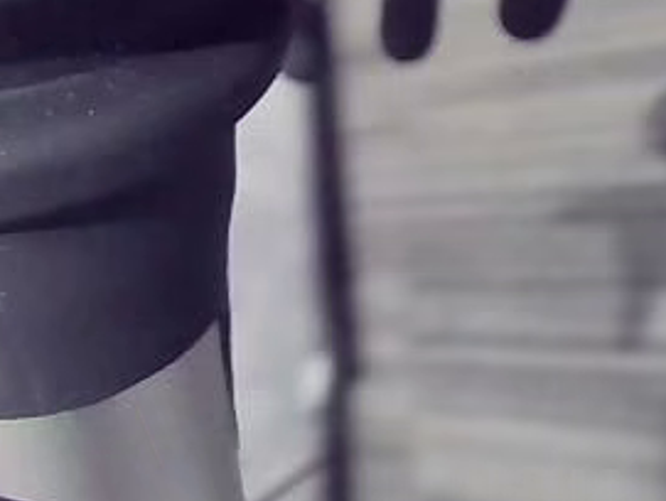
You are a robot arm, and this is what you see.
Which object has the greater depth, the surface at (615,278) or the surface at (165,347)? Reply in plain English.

The surface at (615,278) is more distant.

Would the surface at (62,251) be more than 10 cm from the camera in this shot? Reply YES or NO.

NO.

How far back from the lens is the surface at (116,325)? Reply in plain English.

Around 6.6 cm.

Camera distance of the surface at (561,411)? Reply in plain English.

It's roughly 63.4 cm from the lens.

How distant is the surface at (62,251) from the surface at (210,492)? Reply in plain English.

I'd say 3.6 cm.

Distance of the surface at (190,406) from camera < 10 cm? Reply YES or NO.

YES.

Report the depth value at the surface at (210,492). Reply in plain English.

8.5 cm or so.

